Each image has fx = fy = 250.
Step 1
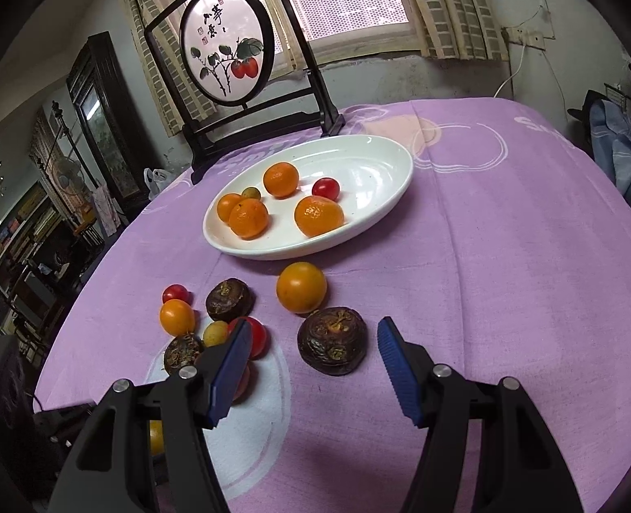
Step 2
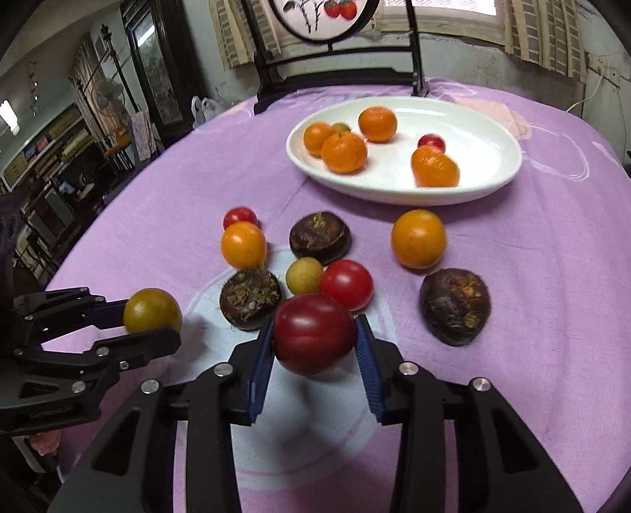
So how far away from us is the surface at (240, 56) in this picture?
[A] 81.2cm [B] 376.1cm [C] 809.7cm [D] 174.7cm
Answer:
[A] 81.2cm
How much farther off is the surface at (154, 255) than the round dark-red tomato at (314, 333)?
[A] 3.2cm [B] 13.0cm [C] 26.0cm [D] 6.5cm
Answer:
[B] 13.0cm
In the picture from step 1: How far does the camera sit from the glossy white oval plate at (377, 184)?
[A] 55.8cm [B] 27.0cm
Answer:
[B] 27.0cm
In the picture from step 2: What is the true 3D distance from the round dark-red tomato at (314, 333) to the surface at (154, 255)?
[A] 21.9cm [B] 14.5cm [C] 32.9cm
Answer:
[A] 21.9cm
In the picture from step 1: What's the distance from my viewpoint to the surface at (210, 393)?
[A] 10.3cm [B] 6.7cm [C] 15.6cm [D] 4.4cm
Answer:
[B] 6.7cm
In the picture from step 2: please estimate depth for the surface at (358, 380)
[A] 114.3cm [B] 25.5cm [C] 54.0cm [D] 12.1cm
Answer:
[D] 12.1cm
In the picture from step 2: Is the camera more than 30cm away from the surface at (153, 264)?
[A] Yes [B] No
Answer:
[B] No
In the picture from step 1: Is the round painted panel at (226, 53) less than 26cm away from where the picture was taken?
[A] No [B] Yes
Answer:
[A] No
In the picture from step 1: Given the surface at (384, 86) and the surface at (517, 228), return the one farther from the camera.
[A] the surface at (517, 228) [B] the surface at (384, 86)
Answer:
[B] the surface at (384, 86)
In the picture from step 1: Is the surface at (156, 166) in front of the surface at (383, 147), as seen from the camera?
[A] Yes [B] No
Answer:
[B] No
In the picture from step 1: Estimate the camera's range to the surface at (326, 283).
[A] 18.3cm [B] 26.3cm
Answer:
[A] 18.3cm
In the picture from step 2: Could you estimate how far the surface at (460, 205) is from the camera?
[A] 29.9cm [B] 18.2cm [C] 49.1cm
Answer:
[B] 18.2cm
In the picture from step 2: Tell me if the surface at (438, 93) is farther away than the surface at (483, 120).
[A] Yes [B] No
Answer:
[A] Yes
